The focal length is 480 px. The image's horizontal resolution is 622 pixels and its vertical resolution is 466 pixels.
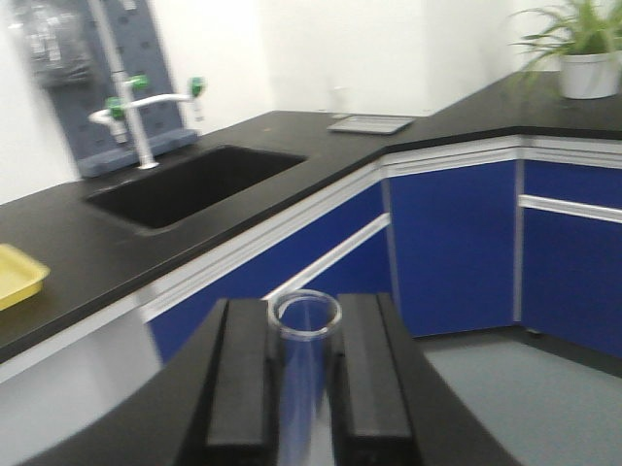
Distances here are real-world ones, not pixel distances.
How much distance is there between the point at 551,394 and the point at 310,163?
0.964 m

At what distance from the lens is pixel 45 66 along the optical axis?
1260 mm

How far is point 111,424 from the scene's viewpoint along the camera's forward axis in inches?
2.80

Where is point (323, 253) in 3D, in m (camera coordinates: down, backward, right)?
(0.106, -1.233, 0.056)

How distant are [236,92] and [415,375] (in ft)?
6.039

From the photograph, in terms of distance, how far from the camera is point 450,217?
1.424m

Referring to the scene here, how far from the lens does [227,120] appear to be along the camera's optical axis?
6.001ft

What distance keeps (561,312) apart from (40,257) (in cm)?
141.0

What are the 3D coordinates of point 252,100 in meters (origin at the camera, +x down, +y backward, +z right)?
(-0.445, -1.897, -0.195)

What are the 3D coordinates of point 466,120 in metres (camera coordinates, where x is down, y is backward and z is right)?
(-0.268, -1.403, 0.482)

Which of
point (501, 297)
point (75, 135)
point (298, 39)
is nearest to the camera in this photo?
point (75, 135)

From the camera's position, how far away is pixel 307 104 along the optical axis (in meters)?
1.845

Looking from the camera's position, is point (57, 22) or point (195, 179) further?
point (195, 179)

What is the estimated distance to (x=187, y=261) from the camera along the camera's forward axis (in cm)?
90.6

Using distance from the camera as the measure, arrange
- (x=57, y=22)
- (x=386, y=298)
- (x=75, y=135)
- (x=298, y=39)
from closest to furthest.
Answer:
(x=386, y=298) < (x=57, y=22) < (x=75, y=135) < (x=298, y=39)

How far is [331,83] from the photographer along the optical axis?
5.639ft

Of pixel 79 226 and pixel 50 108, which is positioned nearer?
pixel 79 226

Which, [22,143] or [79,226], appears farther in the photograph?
[22,143]

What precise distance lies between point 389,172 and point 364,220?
15.7 cm

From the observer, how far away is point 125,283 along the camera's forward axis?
2.703 feet

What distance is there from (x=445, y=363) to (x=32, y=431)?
3.854ft

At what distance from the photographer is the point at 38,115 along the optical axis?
135.4 cm

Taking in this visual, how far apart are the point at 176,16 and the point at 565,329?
1.592m
